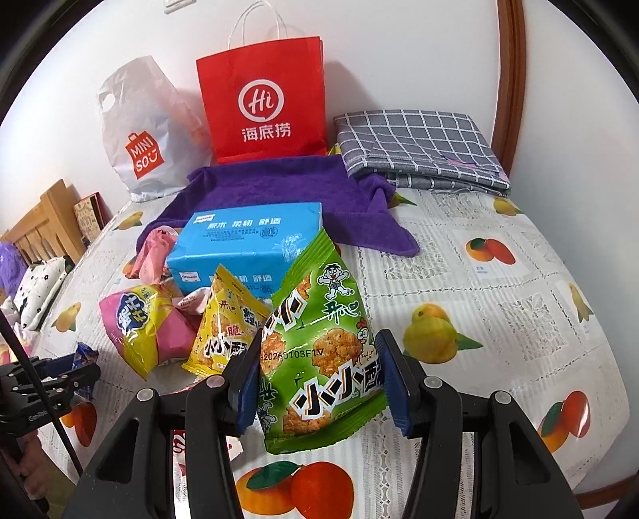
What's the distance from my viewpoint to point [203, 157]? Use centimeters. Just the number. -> 43.7
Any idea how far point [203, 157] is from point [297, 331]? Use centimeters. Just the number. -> 50.1
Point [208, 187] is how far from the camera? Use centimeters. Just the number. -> 41.7
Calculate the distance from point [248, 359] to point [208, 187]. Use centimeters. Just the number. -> 43.1
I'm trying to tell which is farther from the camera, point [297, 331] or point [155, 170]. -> point [155, 170]
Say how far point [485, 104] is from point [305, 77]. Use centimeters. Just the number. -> 47.6
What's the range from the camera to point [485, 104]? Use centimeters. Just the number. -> 42.5
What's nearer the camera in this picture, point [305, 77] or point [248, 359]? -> point [248, 359]
